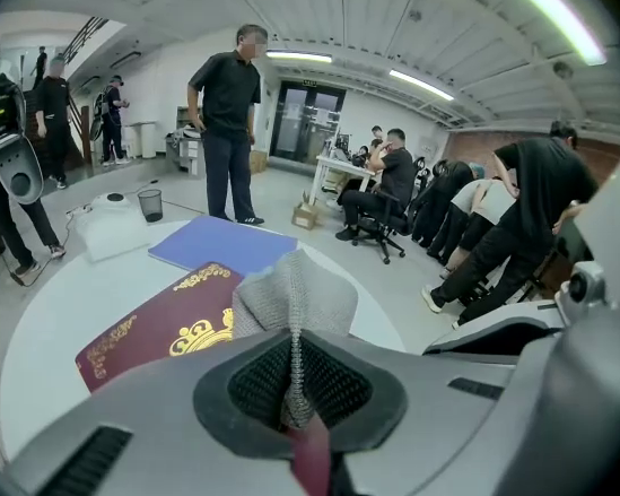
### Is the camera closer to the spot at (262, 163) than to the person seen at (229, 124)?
No

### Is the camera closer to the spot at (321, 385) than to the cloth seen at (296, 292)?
Yes

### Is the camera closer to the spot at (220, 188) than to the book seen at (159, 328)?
No

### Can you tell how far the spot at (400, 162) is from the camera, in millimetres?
1406 mm

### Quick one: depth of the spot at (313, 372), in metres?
0.087 m

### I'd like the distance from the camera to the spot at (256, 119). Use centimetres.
317.6 cm

